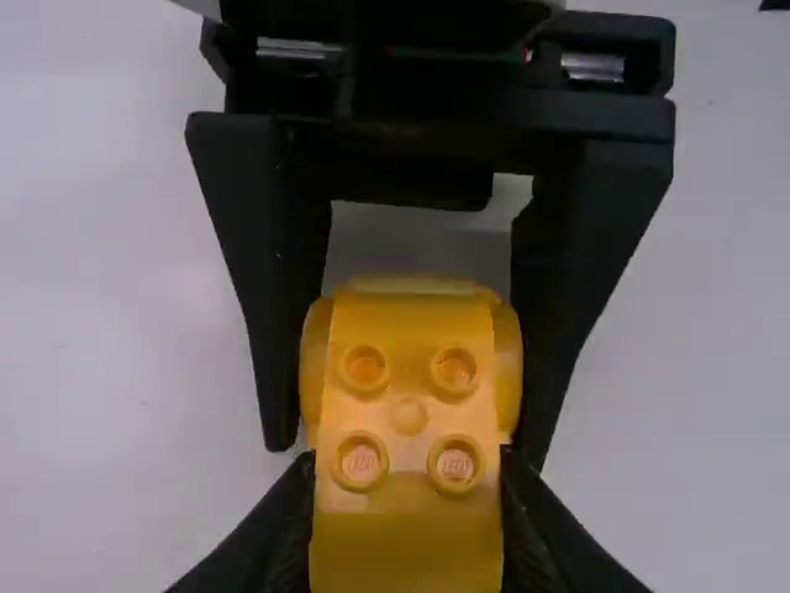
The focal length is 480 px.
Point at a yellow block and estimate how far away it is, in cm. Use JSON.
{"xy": [410, 373], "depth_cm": 9.1}
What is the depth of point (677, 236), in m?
0.171
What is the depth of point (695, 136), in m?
0.192
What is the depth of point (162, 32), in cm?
21.6
